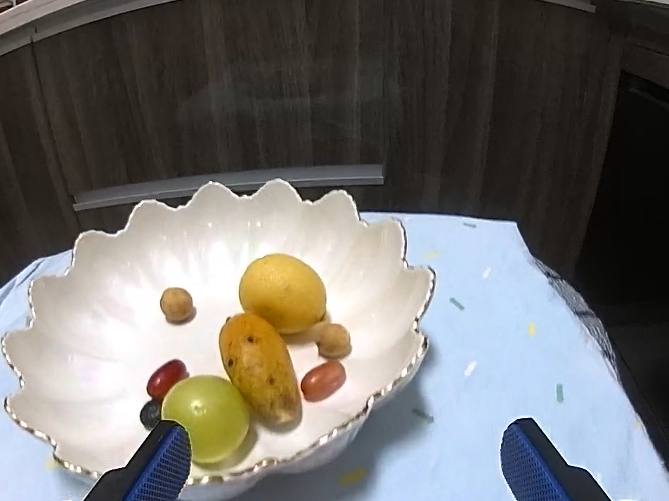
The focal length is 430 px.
<question>If you measured the mango with a tape, what would you get along its longest side in mm? Leave out the unit.</question>
<answer>71</answer>
<question>Before I do anything, I need to know how wide the mango is. Give it in mm. Leave out the unit.</question>
<answer>37</answer>
<question>The white scalloped bowl is how far from the camera in mm? Leave out the unit.</question>
<answer>298</answer>
<question>Which is closer: the lemon, the green apple?</question>
<answer>green apple</answer>
